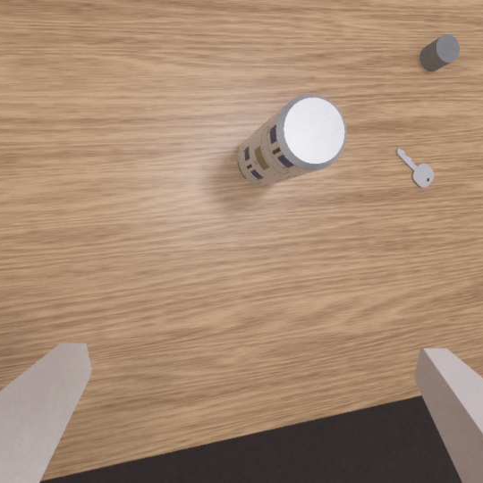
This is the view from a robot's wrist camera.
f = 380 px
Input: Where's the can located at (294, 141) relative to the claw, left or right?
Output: right
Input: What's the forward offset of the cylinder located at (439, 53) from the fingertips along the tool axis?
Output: 36.4 centimetres
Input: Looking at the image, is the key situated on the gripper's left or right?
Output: right
